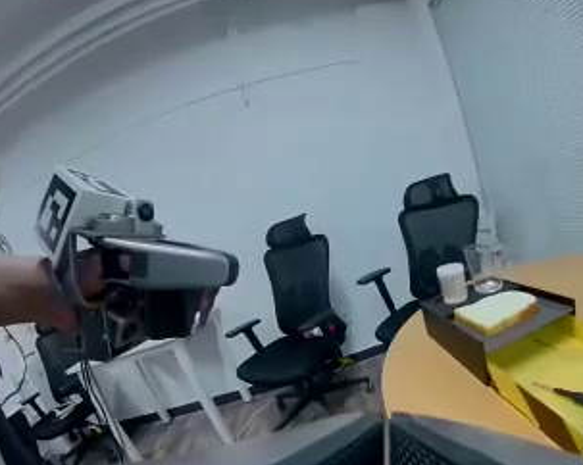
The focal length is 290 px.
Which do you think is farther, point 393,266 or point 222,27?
point 222,27

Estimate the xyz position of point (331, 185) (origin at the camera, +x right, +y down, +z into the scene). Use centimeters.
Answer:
(25.9, -31.7, 194.3)

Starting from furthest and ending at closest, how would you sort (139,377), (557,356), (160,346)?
(139,377)
(160,346)
(557,356)

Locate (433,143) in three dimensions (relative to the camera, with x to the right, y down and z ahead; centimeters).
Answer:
(93.9, -65.1, 181.5)

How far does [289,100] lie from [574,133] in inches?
67.29

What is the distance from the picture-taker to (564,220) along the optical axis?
934 mm

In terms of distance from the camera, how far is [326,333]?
1398 millimetres

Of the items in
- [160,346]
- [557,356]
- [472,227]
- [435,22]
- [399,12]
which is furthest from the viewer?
[399,12]

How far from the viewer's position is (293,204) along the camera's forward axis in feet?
6.511

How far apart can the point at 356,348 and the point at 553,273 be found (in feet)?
5.089

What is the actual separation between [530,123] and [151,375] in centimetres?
297.7

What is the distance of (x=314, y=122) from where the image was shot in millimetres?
1963

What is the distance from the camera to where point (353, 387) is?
1.683 meters

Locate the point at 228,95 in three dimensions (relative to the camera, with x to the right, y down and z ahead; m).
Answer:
(-0.474, -0.953, 2.059)

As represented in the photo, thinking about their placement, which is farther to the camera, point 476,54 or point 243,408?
point 243,408

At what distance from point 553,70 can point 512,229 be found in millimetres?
927

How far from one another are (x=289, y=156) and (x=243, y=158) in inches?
12.30

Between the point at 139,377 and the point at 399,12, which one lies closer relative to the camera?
the point at 399,12

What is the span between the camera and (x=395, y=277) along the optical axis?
187.3 centimetres

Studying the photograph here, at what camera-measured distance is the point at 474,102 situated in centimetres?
148.0

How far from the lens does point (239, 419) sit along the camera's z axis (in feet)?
5.882

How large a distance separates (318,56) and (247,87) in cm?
53.4

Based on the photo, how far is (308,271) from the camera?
1717 millimetres
